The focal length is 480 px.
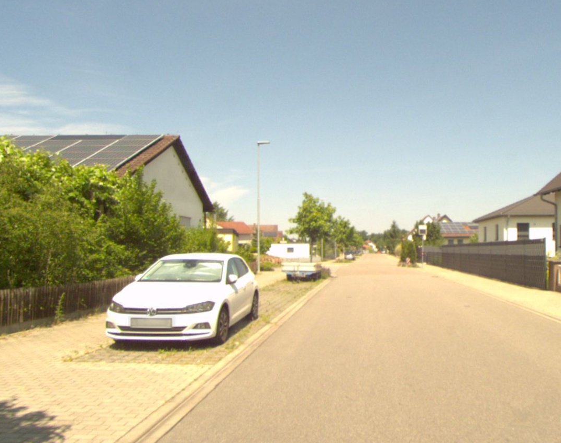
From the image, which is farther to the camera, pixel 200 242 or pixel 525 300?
pixel 200 242

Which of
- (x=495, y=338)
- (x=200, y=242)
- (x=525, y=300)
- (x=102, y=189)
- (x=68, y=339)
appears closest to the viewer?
(x=495, y=338)

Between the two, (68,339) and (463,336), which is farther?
(68,339)

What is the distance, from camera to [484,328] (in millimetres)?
8552

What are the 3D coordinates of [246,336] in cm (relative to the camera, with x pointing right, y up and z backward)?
(-55, -219, -914)

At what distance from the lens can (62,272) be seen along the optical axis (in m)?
12.4

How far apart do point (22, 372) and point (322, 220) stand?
779 inches

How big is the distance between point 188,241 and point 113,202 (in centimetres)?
417

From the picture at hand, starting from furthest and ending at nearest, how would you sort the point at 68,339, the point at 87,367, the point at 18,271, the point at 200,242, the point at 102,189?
the point at 200,242, the point at 102,189, the point at 18,271, the point at 68,339, the point at 87,367

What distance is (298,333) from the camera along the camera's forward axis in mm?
9431

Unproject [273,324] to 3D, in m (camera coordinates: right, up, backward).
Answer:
(-0.06, -2.29, -10.55)

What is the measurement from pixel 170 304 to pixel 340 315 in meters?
5.18

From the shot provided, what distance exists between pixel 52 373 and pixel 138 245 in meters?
9.08

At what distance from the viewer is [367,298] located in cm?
1434

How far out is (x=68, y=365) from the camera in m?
7.19

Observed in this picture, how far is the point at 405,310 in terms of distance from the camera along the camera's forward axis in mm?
11357

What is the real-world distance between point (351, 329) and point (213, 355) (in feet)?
10.3

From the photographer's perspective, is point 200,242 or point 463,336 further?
point 200,242

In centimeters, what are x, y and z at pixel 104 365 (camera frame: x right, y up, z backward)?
(-242, -209, -725)

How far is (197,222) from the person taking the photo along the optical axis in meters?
27.5

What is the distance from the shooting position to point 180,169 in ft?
82.9

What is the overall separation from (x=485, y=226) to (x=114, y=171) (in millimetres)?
35451

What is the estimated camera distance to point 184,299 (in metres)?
7.68
